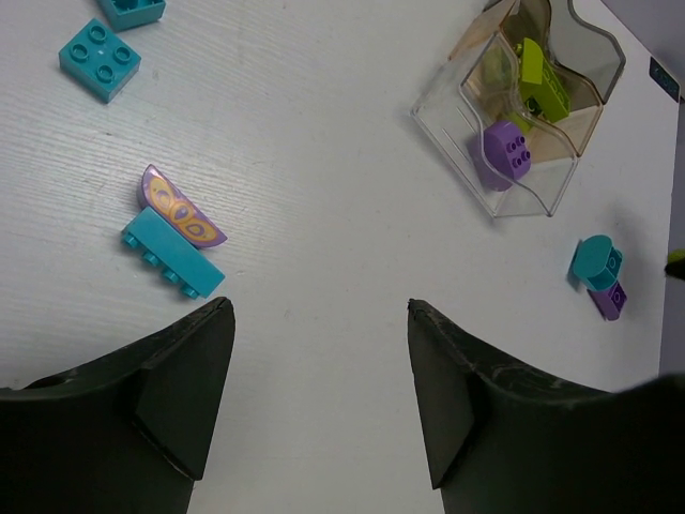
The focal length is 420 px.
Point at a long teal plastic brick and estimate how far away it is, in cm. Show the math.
Pixel: (186, 268)
Edges: (132, 221), (211, 291)
Size in pixels = sqrt((211 - 132)**2 + (291 - 221)**2) = 106 px
Real size ~ 6.2 cm
Distance = focal length * real size / size in pixels = 420 * 6.2 / 106 = 24.6 cm
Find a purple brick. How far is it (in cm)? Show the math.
Pixel: (610, 300)
Edges: (597, 308), (624, 291)
Size in pixels = sqrt((624 - 597)**2 + (308 - 291)**2) = 32 px
Real size ~ 4.1 cm
Distance = focal length * real size / size in pixels = 420 * 4.1 / 32 = 53.8 cm
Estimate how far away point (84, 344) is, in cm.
25.6
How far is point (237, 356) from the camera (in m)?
0.305
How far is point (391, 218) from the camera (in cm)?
38.1
